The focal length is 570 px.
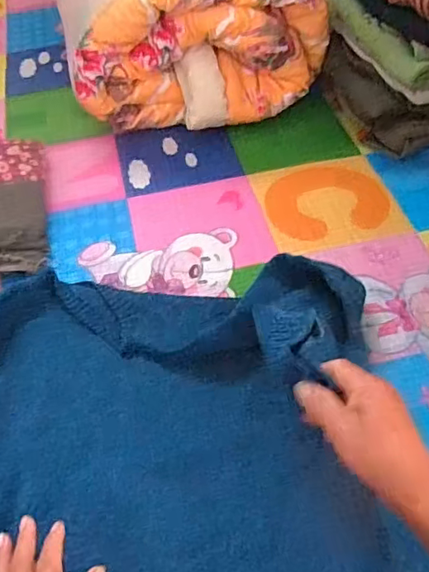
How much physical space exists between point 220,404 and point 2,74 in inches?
37.09

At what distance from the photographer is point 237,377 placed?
666 mm

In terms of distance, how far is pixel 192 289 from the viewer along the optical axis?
0.799m

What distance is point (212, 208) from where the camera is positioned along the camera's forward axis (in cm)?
88.9

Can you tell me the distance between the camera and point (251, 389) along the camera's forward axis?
2.152ft

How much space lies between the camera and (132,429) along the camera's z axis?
648 mm

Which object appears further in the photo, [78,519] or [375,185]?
[375,185]

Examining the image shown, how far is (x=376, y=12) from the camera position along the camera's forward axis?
37.84 inches

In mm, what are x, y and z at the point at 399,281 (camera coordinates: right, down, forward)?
(250, -7, 795)

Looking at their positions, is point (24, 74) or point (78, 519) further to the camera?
point (24, 74)

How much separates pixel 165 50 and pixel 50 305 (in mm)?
481

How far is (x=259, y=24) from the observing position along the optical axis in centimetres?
91.3

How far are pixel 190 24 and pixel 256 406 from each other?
61.6 centimetres

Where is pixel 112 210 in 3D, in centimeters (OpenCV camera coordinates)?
(-16.2, -12.0, 89.4)

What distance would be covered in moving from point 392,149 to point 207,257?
1.256ft

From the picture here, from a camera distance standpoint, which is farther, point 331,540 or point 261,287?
point 261,287

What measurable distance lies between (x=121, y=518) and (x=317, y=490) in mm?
197

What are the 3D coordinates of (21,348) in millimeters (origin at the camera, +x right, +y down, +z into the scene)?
(-242, 79, 710)

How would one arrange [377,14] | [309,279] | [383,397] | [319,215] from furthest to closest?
[377,14]
[319,215]
[309,279]
[383,397]

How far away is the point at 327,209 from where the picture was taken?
880mm

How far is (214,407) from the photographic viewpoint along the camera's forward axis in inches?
25.72

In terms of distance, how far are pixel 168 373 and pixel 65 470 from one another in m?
0.155

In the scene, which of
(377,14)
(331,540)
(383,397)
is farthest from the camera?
(377,14)
